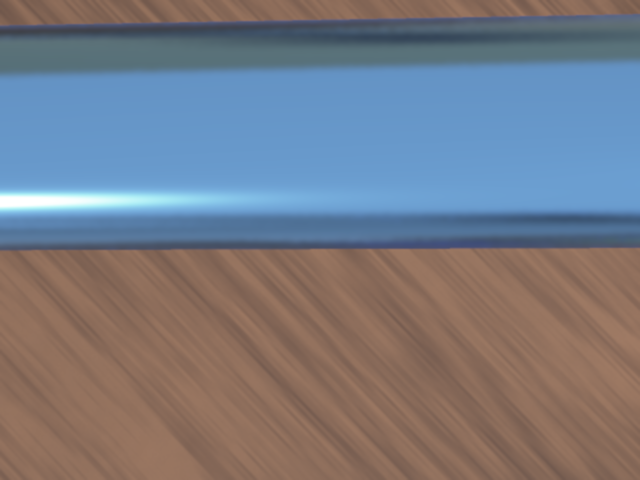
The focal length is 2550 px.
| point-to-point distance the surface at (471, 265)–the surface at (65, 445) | 0.203 m |
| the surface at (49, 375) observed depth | 1.147 m |
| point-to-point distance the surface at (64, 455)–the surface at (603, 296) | 0.256 m |
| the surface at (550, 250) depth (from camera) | 1.176 m |
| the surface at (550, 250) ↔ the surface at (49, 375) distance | 0.236 m |
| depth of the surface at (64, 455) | 1.139 m |
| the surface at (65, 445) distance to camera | 1.140 m |
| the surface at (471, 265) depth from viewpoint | 1.172 m |
